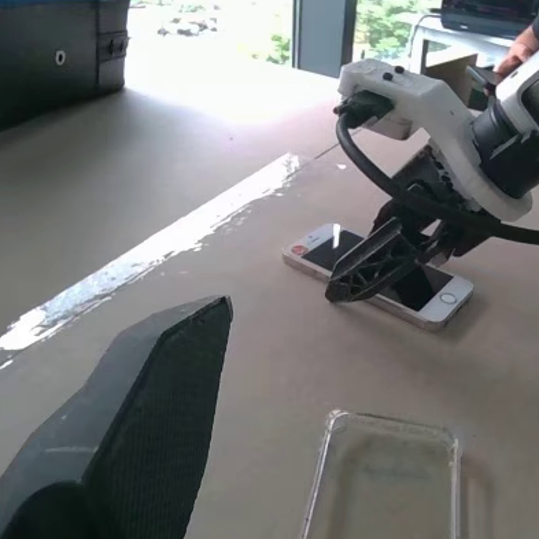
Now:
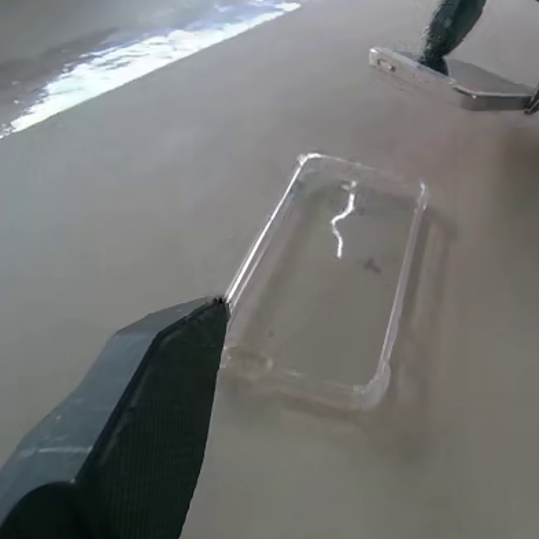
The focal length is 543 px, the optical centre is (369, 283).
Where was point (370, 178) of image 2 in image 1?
[400, 428]
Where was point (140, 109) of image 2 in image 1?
hidden
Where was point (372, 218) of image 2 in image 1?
[409, 483]
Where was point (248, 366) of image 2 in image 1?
out of view
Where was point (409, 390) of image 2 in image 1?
out of view
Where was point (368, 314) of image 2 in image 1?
out of view
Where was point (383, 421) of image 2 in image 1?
out of view
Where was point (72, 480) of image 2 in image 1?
on the gripper
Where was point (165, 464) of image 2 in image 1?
on the gripper
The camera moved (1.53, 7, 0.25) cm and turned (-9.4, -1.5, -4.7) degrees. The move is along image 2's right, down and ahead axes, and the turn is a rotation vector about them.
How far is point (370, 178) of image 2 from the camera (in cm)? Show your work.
In image 1: (400, 428)
Lens distortion: small
With the camera's turn undone = (400, 428) rotated by (9.4, 1.5, 4.7) degrees = (405, 339)
Shift in y = 339 - 178 = 161 px
Pixels from centre = 339 - 283 = 56 px
Depth = (focal length · move down - pixels from centre · move ahead) / shift = (543 · 7 - 56 · 0.25) / 161 = (3801 - 14) / 161 = 3787 / 161 = 23.5 cm
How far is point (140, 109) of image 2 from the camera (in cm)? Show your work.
In image 1: hidden, so can't triangulate
Depth ≈ 24.5 cm
